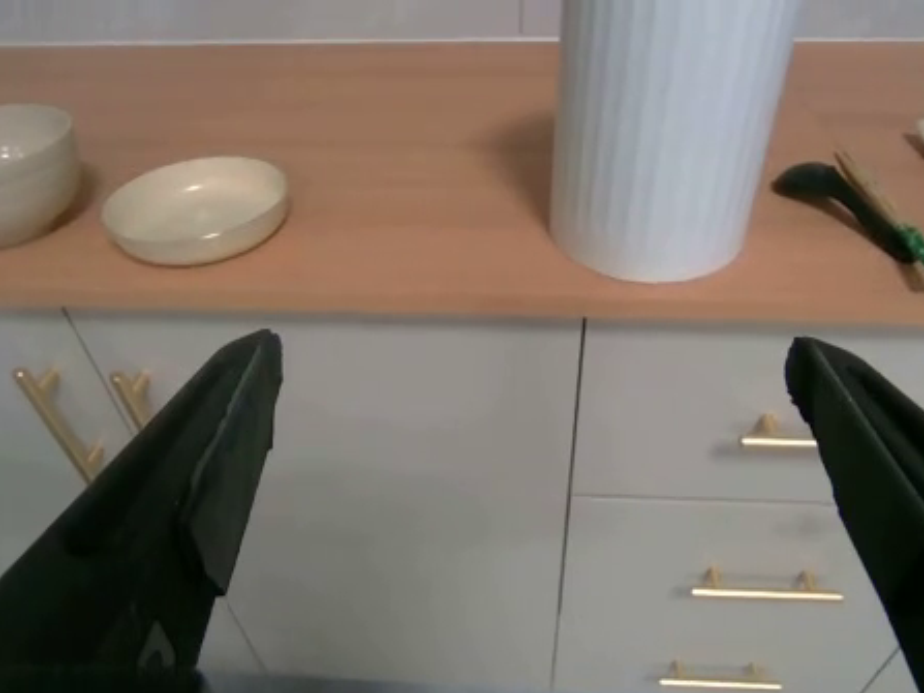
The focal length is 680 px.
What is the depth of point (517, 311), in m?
0.424
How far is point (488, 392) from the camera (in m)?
0.503
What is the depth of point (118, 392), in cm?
52.3
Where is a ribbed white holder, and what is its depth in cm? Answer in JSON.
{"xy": [668, 135], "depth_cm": 36.9}
